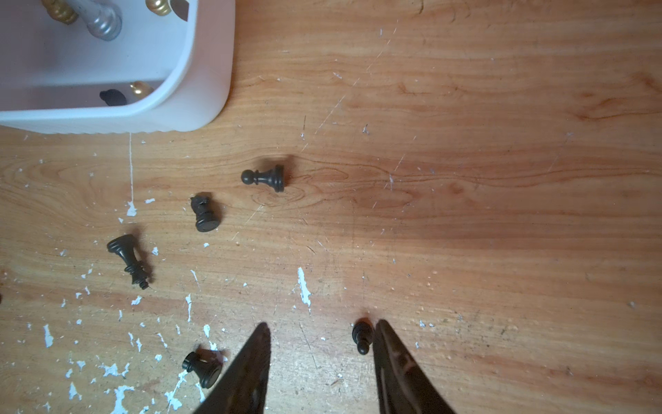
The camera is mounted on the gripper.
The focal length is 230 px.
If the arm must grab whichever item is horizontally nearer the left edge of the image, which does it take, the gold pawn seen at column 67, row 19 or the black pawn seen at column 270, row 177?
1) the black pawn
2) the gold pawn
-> 2) the gold pawn
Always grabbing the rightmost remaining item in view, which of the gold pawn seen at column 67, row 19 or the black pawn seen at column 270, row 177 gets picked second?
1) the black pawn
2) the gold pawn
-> 2) the gold pawn
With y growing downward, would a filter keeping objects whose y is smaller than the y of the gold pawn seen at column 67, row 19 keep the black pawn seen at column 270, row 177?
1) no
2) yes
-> 1) no
